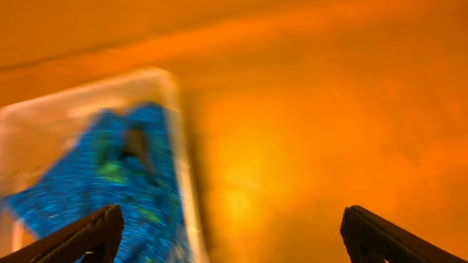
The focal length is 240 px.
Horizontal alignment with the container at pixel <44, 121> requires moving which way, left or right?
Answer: left
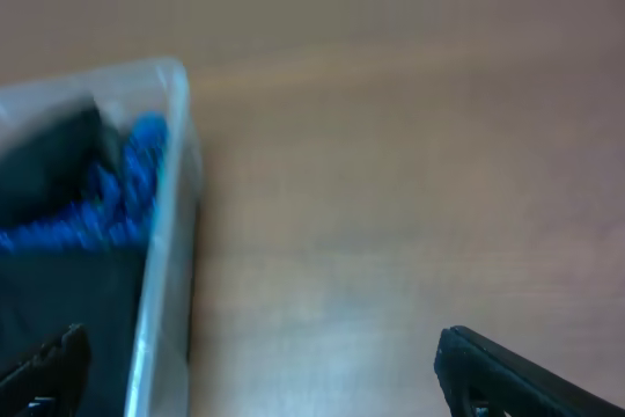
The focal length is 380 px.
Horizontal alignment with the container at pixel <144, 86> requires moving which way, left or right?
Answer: left
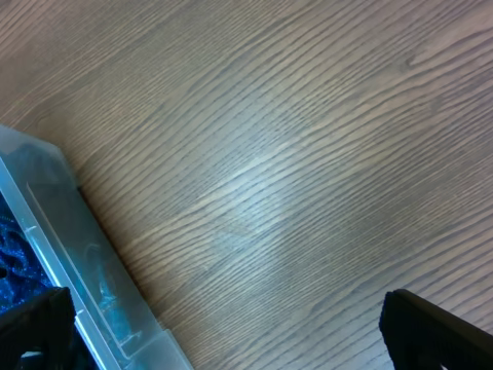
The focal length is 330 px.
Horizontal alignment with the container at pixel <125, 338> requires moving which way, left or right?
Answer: left
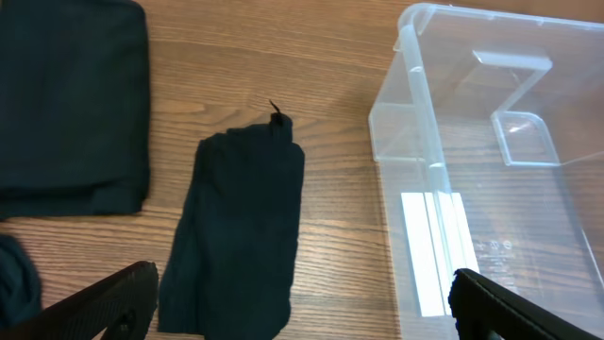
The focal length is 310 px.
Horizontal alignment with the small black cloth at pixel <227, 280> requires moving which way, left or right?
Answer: left
